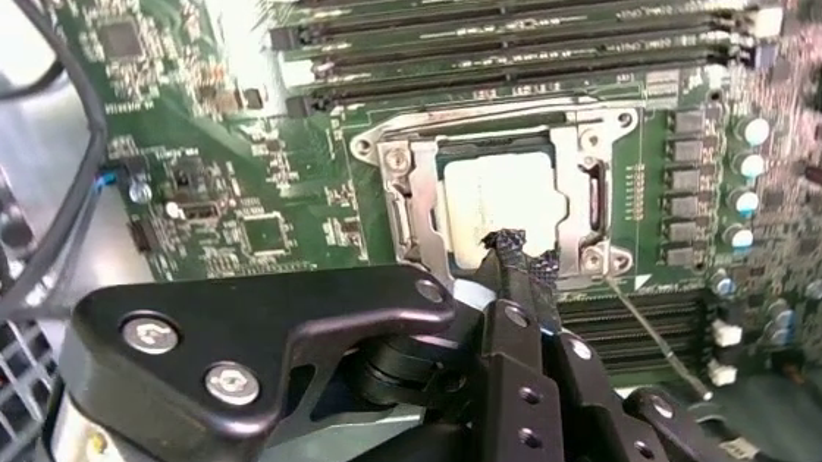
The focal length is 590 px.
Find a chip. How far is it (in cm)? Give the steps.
Location: (119, 37)
Endpoints: (103, 46), (137, 36)
Apparent span = sqrt((137 - 103)^2 + (46 - 36)^2) = 35 px
Physical span: about 1.2 cm
Depth = focal length * physical span / apparent span = 590 * 1.2 / 35 = 20.2 cm
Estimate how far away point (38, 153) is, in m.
0.23
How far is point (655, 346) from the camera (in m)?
0.25
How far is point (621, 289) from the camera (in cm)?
24.1
